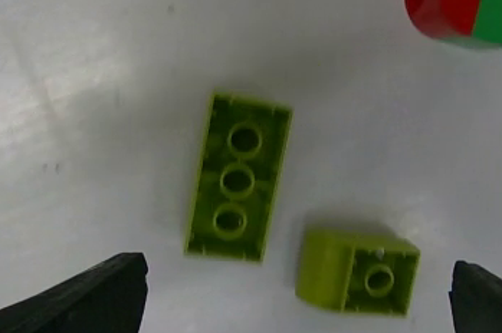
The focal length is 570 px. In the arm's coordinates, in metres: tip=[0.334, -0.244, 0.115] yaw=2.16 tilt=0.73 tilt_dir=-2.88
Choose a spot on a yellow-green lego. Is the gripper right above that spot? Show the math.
Yellow-green lego: at (249, 128)
Going straight down, the gripper lands at: (248, 211)
Error right in the picture: about 0.001 m
Error up in the picture: about 0.033 m
Picture right, in the arm's axes = (cos(yaw), sin(yaw)) = (cos(2.16), sin(2.16)) = (-0.556, 0.831)
Picture up, in the arm's axes = (-sin(yaw), cos(yaw)) = (-0.831, -0.556)
Move = error right * picture right + error up * picture up = 0.001 * (-0.556, 0.831) + 0.033 * (-0.831, -0.556) = (-0.028, -0.018) m
New position = tip + move = (0.334, -0.244) + (-0.028, -0.018) = (0.306, -0.262) m
Length of the move = sqrt((-0.028)^2 + (-0.018)^2) = 0.033 m
Lined up (within 0.02 m)? 0.033 >= 0.02, so no
